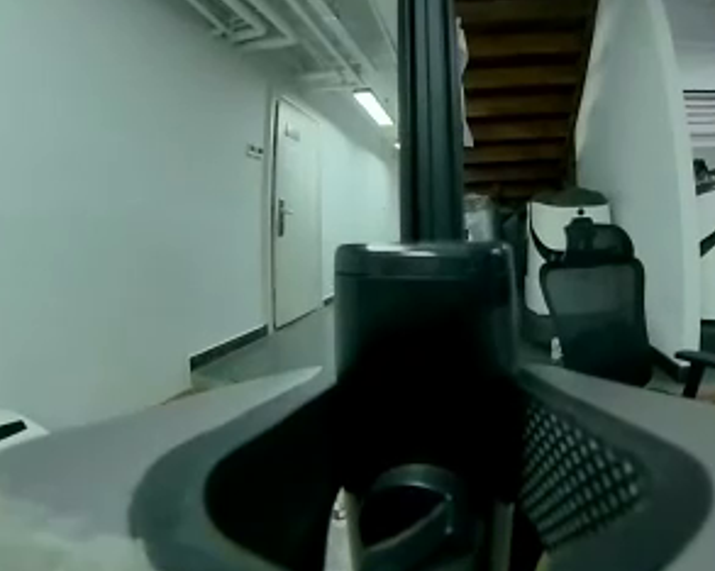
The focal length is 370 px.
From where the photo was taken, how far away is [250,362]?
2.534 m

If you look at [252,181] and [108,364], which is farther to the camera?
[252,181]

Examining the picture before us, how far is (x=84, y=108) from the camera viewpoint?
1.434 metres

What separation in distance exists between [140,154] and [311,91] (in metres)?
2.177

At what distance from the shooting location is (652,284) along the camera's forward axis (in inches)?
67.98

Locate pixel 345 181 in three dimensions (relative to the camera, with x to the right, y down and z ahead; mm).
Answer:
(-160, -1209, 4252)

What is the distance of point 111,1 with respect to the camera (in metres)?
1.369

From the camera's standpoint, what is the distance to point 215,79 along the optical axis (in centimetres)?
222.6

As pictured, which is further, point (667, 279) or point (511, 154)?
point (511, 154)

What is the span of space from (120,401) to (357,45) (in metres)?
2.758

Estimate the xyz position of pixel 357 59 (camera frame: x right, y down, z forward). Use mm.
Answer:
(-38, -1818, 2623)

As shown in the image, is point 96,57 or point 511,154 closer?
point 96,57

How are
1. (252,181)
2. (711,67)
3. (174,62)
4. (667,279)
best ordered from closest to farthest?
(667,279) < (174,62) < (252,181) < (711,67)

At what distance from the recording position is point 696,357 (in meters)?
1.047

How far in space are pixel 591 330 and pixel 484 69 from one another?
6.527ft

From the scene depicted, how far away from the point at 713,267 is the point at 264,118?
3.308 metres

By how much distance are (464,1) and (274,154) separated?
1.929 metres

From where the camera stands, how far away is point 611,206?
7.086 ft

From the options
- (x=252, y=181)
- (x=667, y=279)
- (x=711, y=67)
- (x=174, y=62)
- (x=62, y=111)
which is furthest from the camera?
(x=711, y=67)

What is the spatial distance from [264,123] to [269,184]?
20.11 inches

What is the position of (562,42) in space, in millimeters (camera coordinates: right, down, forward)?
(1390, -1580, 1874)

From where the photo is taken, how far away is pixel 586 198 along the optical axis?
207.9cm

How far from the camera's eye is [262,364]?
98.57 inches
